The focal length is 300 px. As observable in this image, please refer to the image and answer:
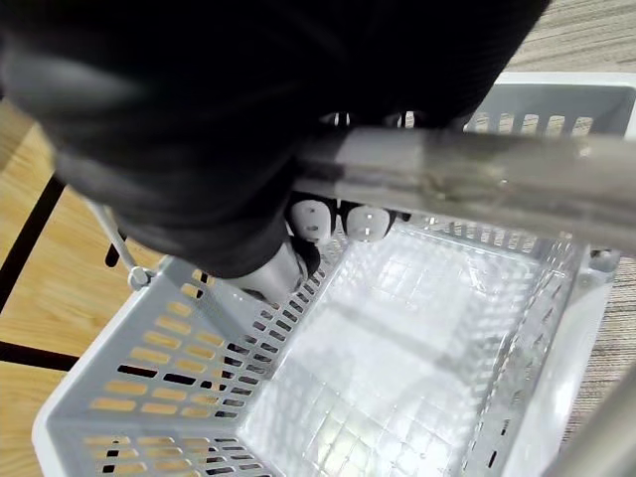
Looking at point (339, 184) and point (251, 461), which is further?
point (251, 461)

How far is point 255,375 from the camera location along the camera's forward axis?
0.346 metres

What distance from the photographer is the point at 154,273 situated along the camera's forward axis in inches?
8.91

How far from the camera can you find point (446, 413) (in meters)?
0.293

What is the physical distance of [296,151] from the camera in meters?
0.071

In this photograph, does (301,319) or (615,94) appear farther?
(301,319)

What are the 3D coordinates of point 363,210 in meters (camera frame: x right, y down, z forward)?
(0.017, -0.012, 0.094)

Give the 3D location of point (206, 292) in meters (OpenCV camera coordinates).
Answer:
(-0.090, 0.037, 0.259)

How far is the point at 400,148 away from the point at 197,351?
0.899 feet

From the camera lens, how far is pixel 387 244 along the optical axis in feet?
1.282

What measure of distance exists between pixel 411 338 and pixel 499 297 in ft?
0.331

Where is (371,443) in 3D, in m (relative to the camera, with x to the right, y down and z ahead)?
(0.062, 0.196, 0.303)

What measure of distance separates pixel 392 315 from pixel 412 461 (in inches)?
5.57

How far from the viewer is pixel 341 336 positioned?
36.1 cm

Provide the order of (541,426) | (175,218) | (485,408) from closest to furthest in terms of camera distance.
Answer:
(175,218) < (541,426) < (485,408)

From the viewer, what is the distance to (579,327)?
0.410ft

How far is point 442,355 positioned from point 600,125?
23.4 centimetres

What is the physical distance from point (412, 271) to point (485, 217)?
320 mm

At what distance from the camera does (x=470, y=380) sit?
0.976 ft

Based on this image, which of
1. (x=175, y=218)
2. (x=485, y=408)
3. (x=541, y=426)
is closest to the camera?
(x=175, y=218)

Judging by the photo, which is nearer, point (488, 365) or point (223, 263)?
point (223, 263)

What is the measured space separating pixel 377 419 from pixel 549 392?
224 mm

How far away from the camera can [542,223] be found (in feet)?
0.179
